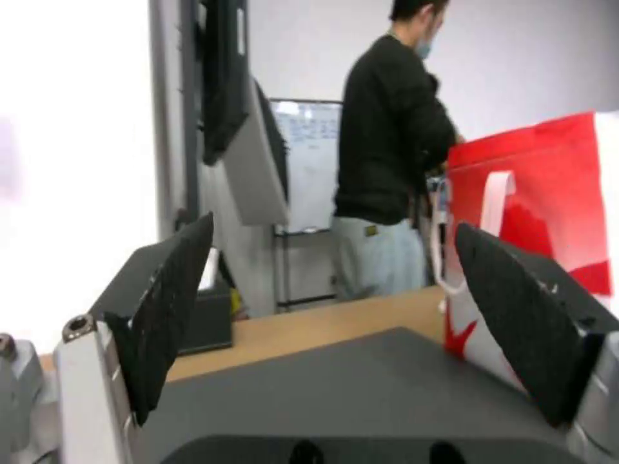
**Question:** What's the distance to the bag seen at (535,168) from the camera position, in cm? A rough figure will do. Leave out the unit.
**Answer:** 37

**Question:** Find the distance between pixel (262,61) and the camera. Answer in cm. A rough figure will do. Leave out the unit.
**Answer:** 287

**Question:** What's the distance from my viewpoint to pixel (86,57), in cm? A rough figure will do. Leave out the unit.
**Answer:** 69

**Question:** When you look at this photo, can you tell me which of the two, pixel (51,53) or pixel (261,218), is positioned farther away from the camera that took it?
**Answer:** pixel (261,218)

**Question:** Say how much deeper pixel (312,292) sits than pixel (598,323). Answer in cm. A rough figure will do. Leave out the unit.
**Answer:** 297

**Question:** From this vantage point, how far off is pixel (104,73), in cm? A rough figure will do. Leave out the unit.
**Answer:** 71

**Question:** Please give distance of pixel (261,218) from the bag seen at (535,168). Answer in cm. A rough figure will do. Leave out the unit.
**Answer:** 171

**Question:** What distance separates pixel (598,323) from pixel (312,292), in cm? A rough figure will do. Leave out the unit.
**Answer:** 300

